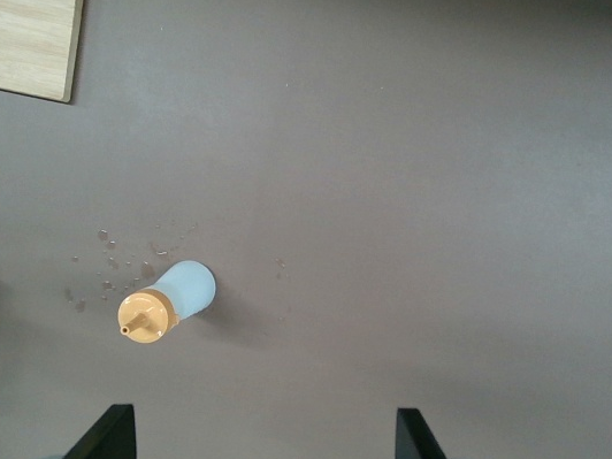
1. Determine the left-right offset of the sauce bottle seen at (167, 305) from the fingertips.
11.9 centimeters left
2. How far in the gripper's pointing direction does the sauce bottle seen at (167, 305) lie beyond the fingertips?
about 28.7 centimeters
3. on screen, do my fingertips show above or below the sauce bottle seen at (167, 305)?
below
